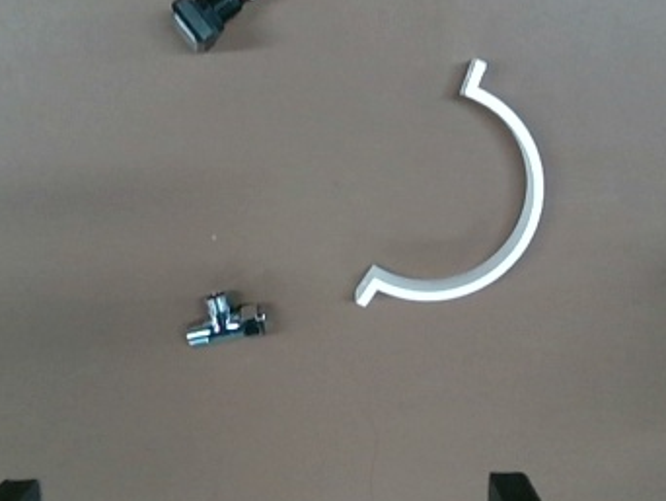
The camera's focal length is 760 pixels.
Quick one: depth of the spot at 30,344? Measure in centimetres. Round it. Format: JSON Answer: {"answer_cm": 59}
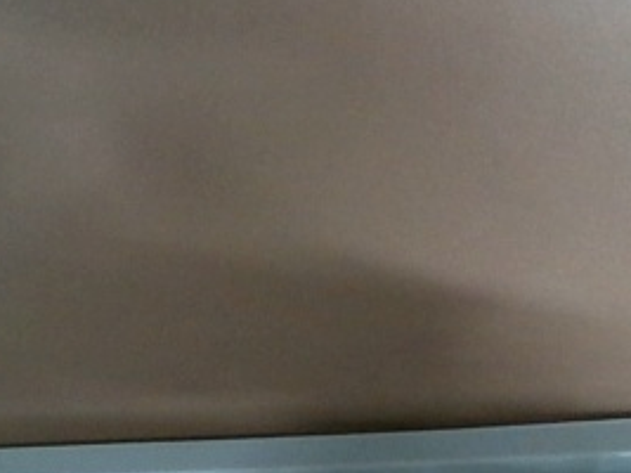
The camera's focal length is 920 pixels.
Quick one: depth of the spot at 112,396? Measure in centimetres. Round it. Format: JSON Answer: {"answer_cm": 21}
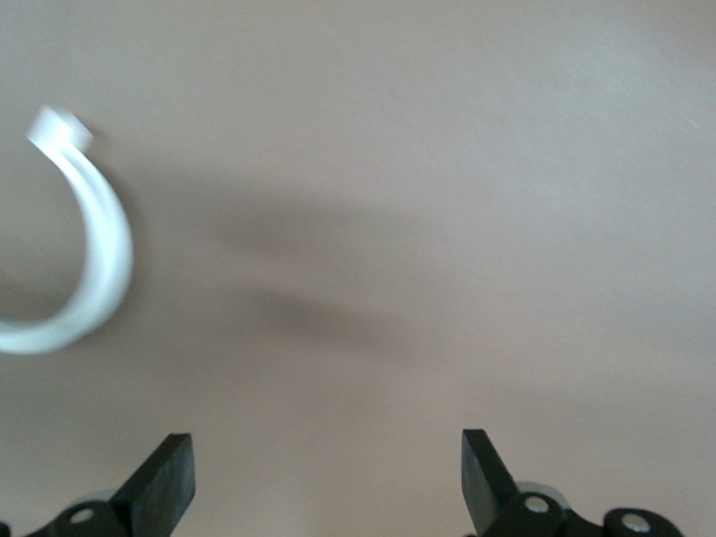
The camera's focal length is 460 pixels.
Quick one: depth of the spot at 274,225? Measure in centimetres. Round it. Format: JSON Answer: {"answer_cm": 32}
